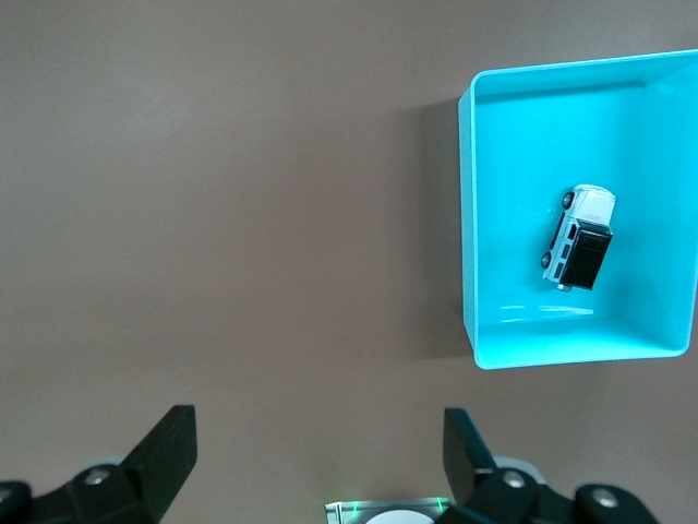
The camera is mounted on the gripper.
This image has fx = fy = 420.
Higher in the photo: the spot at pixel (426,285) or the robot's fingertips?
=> the spot at pixel (426,285)
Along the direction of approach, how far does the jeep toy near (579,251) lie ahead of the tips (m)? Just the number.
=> 0.335
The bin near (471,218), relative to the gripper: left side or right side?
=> right
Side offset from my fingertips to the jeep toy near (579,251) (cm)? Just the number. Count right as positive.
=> 28.3
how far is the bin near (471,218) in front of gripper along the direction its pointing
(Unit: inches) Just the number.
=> 12.1
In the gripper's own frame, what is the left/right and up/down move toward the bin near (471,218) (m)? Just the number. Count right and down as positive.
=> [0.145, -0.074]
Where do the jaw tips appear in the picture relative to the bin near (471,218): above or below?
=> below
